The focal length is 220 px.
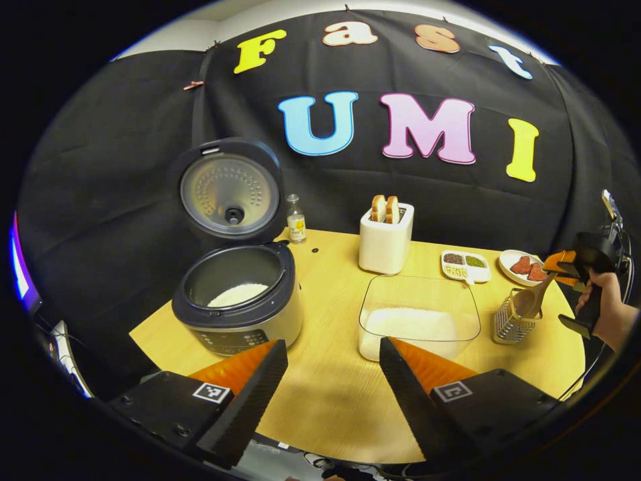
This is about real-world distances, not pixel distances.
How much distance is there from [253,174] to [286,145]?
0.561 metres

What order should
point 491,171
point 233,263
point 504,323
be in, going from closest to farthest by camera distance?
point 504,323 → point 233,263 → point 491,171

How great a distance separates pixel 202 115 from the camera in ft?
2.616

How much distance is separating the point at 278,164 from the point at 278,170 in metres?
0.014

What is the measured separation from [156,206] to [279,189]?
31.02 inches

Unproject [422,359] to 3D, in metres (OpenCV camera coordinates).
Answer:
(0.060, 0.081, 0.097)

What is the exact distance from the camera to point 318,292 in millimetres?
524

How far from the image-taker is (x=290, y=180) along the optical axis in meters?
0.884

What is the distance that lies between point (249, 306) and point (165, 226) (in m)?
0.844

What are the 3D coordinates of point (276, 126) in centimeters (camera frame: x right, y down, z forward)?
(-19.8, -55.7, 78.6)

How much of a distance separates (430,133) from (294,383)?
0.907m

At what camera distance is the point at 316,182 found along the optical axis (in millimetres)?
850

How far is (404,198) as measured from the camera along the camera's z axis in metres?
0.760

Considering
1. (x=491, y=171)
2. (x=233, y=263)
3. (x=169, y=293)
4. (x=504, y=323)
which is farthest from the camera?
(x=169, y=293)

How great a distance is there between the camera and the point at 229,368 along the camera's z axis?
93 mm

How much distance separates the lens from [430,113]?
572 mm

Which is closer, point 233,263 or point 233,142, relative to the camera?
point 233,142

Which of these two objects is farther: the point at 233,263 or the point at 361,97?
the point at 361,97

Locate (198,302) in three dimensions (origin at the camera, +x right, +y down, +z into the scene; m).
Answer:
(-0.241, 0.135, 0.353)

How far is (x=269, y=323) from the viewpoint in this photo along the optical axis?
277 millimetres

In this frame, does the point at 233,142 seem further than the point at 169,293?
No

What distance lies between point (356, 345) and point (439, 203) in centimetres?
65.6

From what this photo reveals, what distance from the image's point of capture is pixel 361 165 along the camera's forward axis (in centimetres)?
76.0
